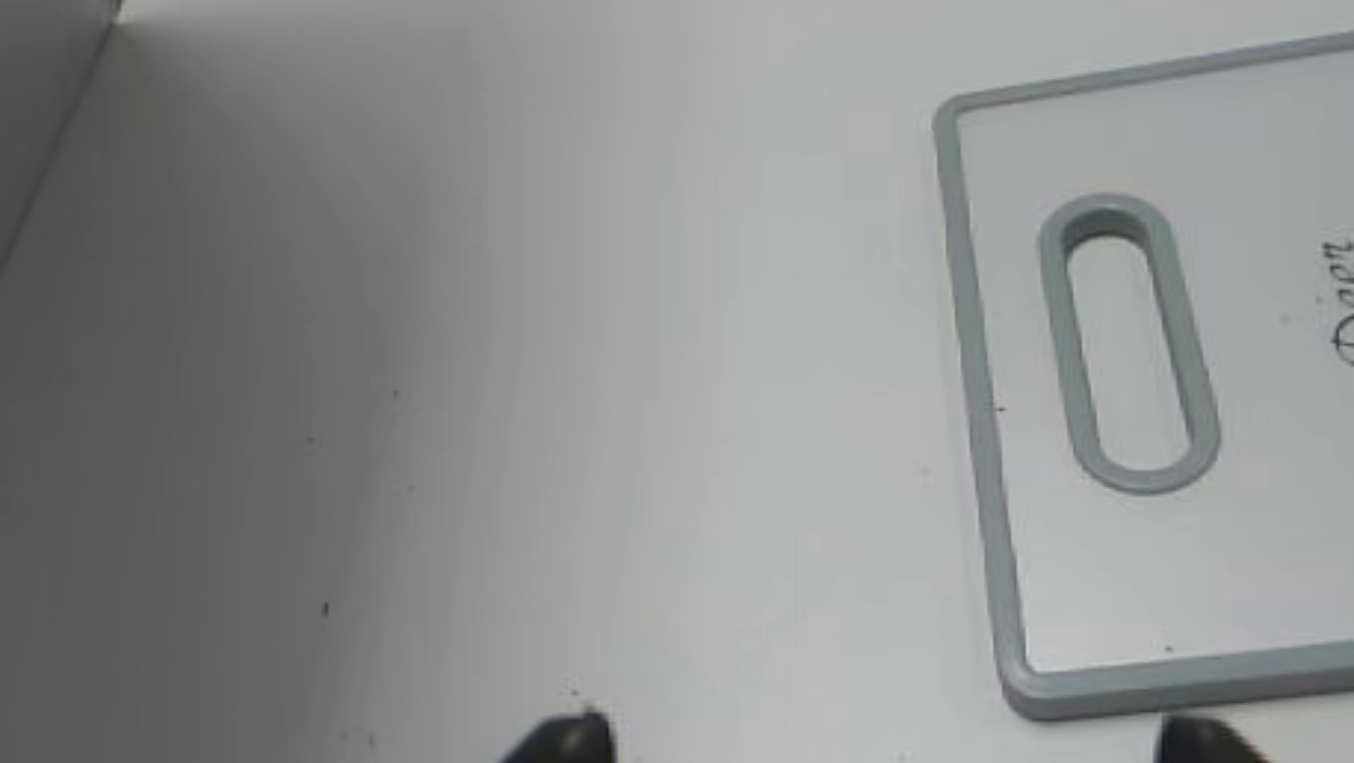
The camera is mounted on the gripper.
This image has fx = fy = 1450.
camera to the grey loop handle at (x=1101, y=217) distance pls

about 43.8 centimetres

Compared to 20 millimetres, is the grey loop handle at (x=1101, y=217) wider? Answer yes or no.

yes

